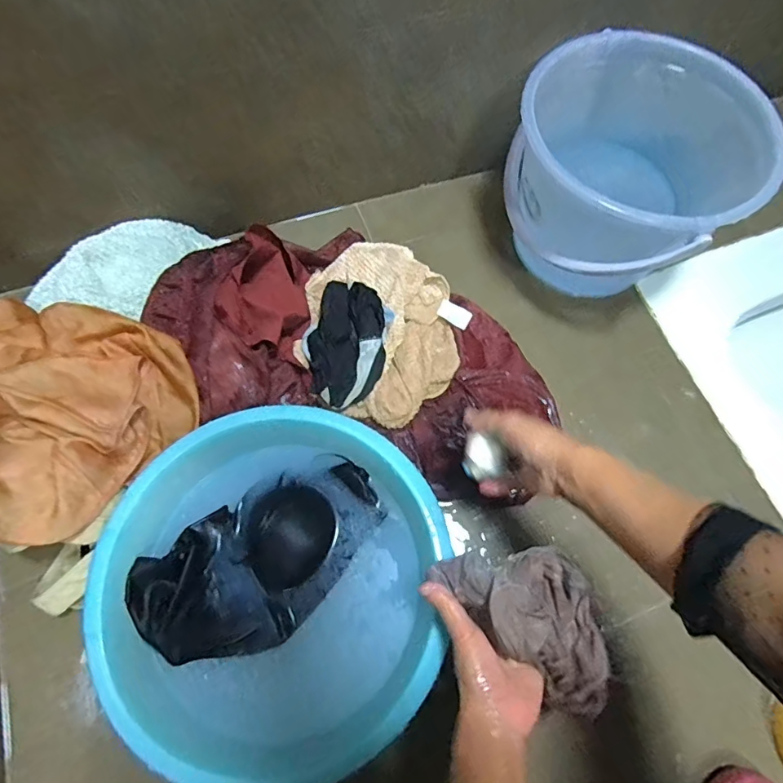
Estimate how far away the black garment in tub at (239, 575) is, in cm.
51.9
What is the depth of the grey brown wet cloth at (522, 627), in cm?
42.6
